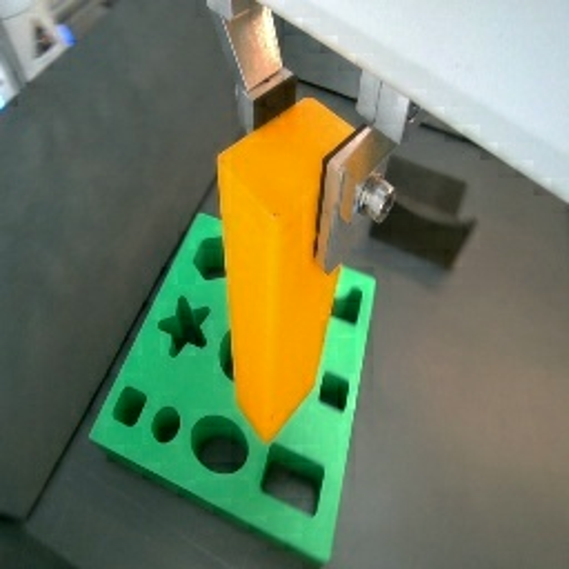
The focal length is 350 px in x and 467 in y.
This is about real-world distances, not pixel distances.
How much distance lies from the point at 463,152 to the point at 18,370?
66.7 centimetres

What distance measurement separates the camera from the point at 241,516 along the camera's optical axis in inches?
11.58

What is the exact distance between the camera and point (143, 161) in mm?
449

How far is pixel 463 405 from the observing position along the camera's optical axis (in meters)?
0.40

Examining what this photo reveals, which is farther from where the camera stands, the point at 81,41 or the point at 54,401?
the point at 81,41

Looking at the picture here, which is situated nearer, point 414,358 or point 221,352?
point 221,352

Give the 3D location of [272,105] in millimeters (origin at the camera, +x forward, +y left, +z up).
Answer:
(137, 2, 54)

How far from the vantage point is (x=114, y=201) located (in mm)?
417

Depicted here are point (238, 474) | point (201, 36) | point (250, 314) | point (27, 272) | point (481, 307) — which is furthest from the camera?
point (201, 36)

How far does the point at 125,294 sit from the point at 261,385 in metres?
0.29

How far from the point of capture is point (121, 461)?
1.094 feet

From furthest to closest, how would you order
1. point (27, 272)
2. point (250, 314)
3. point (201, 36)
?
point (201, 36)
point (27, 272)
point (250, 314)

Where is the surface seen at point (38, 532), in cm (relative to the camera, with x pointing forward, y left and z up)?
(32.7, 22.6, -17.5)

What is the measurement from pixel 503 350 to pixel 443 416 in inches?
4.47

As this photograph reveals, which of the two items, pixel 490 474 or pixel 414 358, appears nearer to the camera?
pixel 490 474

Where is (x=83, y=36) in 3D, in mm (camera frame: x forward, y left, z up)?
(403, 228, 220)

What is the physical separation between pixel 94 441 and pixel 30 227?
17.3 cm

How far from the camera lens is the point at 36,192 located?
353 millimetres

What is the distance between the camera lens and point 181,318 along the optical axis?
39.7 cm

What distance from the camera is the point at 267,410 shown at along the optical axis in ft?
0.68

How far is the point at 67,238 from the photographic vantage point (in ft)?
1.23

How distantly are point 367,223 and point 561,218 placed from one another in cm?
30.4

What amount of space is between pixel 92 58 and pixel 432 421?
19.83 inches
